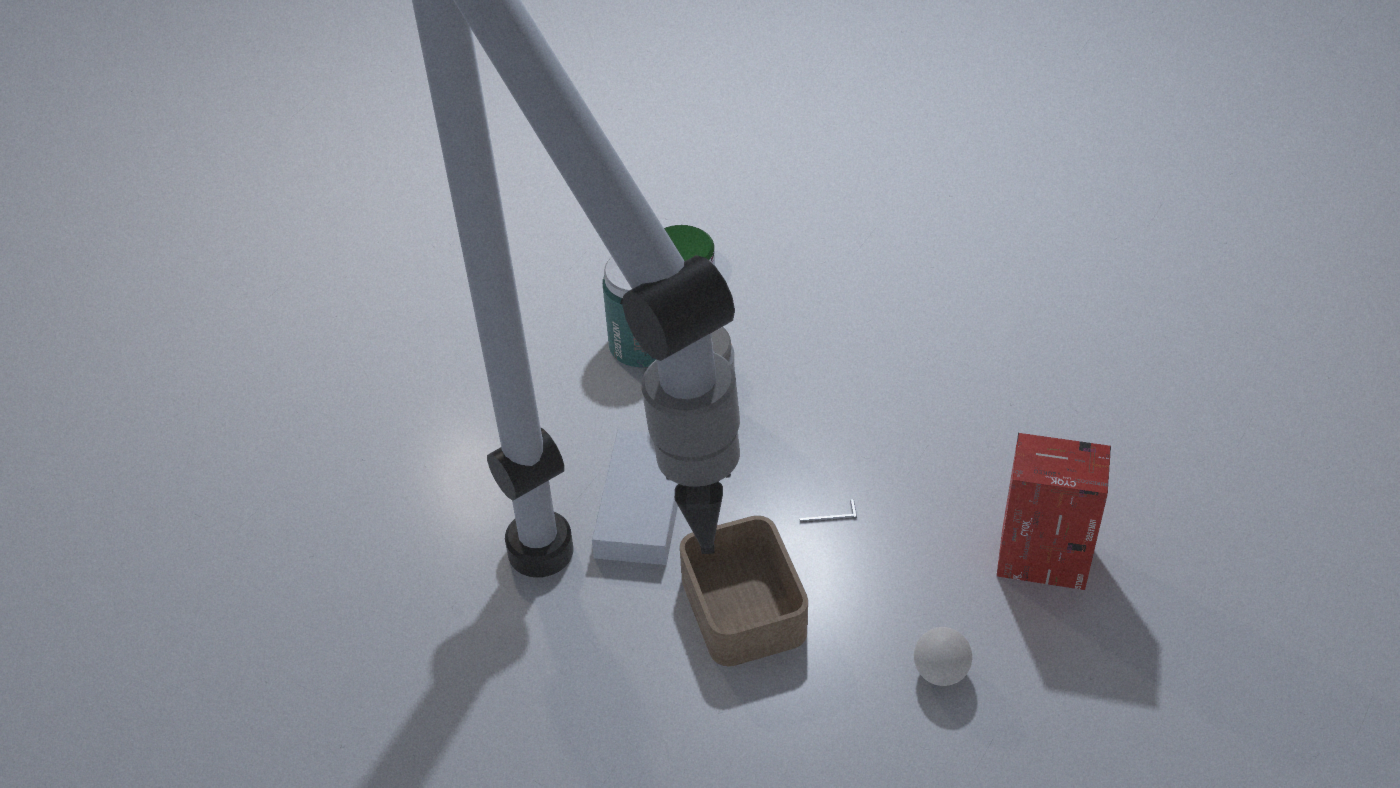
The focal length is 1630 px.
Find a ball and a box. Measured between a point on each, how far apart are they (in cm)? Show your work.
Ball: at (943, 656), depth ≈ 156.6 cm
Box: at (1053, 510), depth ≈ 159.6 cm
Gap across the image ≈ 17.8 cm
Depth gap = 159.6 - 156.6 = 3.0 cm
Distance = √(gap across the image² + depth gap²) = √(17.8² + 3.0²) = 18.1 cm
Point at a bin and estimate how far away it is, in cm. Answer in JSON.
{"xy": [745, 592], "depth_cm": 168.5}
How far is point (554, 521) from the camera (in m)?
1.69
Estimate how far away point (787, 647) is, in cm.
163.4
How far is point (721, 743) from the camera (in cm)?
156.8
